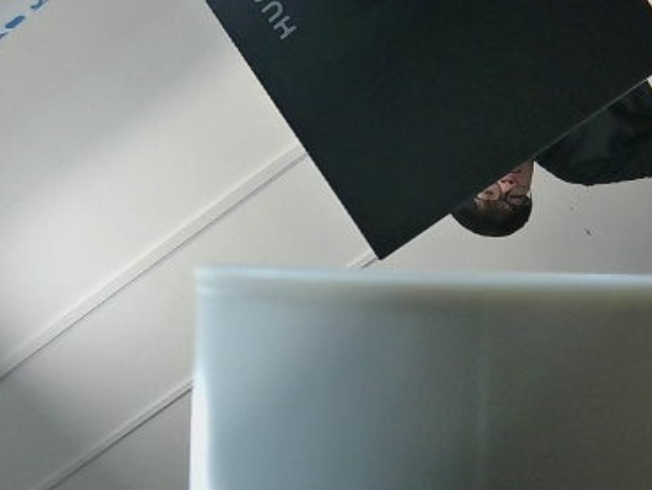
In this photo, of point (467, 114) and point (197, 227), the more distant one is point (197, 227).
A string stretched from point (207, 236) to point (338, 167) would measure 207.7 cm.
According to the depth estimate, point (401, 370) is 9.3 cm from the camera.
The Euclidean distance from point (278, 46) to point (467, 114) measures 18.5 cm.
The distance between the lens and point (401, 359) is 9.3 cm.
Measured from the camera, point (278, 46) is 75.2 cm away.
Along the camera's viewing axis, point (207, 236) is 277.3 cm out.
